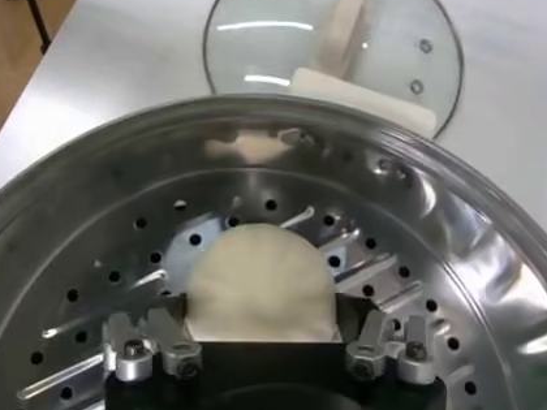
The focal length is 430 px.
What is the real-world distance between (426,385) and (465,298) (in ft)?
0.313

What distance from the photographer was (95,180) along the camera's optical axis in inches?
8.16

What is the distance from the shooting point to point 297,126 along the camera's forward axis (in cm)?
22.1

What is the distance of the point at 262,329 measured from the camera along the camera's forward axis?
22.3 cm

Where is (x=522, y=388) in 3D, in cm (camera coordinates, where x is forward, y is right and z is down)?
(20.9, 11.5, 8.5)

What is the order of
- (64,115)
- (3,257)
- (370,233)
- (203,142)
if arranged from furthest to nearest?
(64,115), (370,233), (203,142), (3,257)

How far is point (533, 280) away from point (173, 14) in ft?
1.418

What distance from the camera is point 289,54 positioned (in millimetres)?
473

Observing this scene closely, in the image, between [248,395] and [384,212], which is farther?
[384,212]

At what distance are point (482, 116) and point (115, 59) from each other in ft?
1.303

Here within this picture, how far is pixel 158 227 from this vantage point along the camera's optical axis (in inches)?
9.73

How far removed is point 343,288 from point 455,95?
0.325m

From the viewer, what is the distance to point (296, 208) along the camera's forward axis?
258mm

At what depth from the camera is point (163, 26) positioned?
468 millimetres

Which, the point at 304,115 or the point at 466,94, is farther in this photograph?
the point at 466,94

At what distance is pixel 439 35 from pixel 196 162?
1.273 ft

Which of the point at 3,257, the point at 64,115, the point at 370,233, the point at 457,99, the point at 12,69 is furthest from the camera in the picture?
the point at 12,69

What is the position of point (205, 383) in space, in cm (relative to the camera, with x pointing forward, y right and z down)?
(14.4, -2.3, 6.0)

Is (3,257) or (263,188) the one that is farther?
(263,188)

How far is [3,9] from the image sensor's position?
4.359 feet

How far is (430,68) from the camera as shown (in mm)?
488

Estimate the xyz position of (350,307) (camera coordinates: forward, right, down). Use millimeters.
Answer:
(209, 36, 49)

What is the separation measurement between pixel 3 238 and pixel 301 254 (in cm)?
14.6
